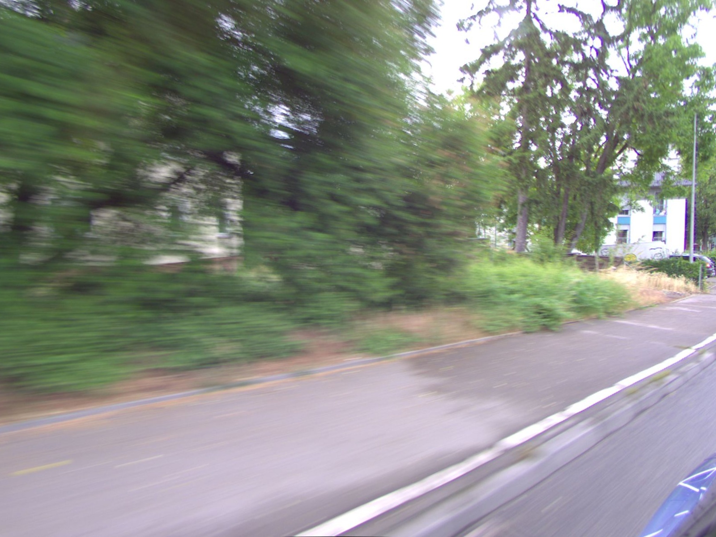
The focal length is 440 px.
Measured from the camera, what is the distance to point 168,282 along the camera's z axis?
15.5ft

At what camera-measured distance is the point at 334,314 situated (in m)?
6.18

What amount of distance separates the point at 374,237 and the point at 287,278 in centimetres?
205

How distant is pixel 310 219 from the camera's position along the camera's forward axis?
6367 millimetres

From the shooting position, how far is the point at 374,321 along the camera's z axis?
6.65 m

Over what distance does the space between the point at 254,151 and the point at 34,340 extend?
2652mm

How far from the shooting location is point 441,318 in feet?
23.1

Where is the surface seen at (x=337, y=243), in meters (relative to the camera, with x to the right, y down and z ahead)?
(-0.29, -0.33, 6.08)

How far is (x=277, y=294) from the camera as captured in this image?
5.54 metres

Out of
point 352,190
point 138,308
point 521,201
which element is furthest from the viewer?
point 521,201

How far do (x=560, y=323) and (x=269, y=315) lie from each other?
5.89 meters

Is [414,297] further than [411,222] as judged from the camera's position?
Yes

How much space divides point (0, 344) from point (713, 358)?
9126 millimetres

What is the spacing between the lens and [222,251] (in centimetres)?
519

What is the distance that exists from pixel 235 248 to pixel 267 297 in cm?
104

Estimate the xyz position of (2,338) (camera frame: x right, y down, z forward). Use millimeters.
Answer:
(-3030, 575, 3650)

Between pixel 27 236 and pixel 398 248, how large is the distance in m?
5.06

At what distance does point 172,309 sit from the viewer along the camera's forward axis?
5217 mm

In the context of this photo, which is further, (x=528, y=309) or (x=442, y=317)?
(x=528, y=309)

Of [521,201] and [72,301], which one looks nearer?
[72,301]

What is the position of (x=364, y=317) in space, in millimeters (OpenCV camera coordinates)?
(98, 723, 6931)

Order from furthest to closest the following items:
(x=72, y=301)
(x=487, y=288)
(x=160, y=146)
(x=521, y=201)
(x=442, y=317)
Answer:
(x=521, y=201), (x=487, y=288), (x=442, y=317), (x=160, y=146), (x=72, y=301)

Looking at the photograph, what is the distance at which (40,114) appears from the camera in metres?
3.18
